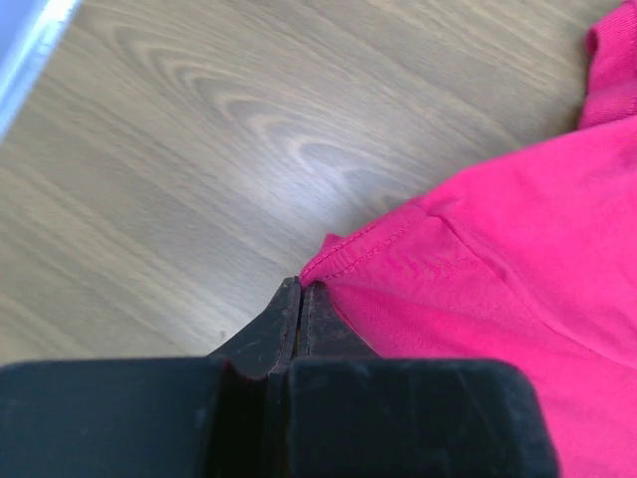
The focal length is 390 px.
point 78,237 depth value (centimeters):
20.9
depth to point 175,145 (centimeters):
20.3
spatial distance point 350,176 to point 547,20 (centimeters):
12.1
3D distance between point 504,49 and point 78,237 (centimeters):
24.0
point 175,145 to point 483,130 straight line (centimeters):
15.7
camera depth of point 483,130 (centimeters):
19.1
